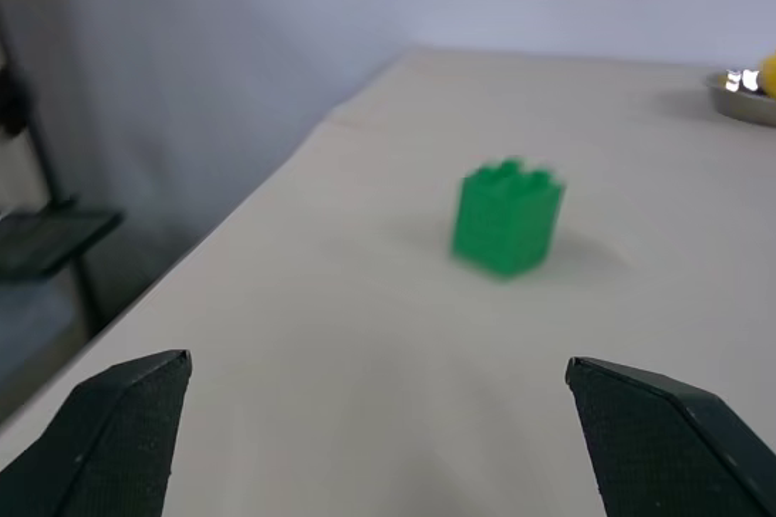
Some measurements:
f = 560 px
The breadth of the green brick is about 5 cm.
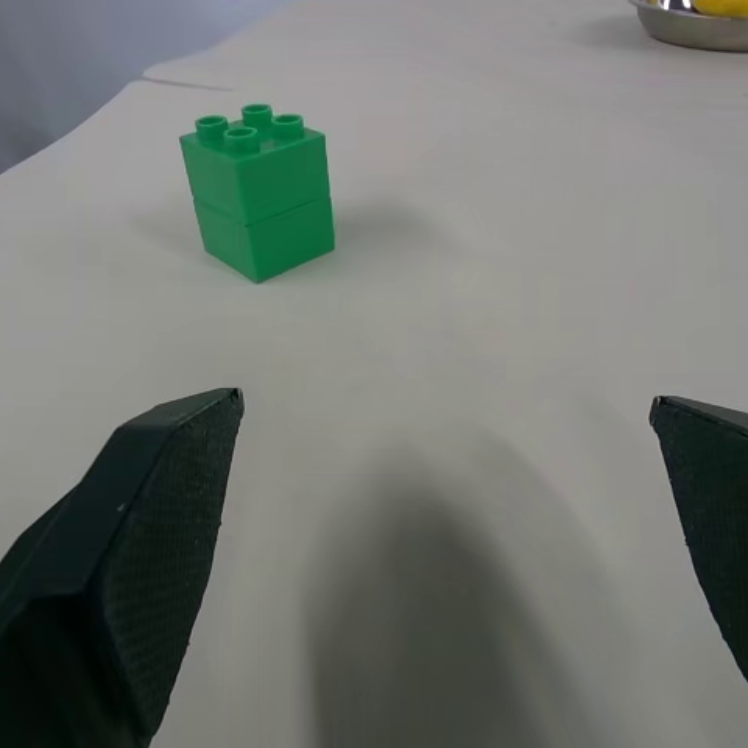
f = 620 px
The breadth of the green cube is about 5 cm.
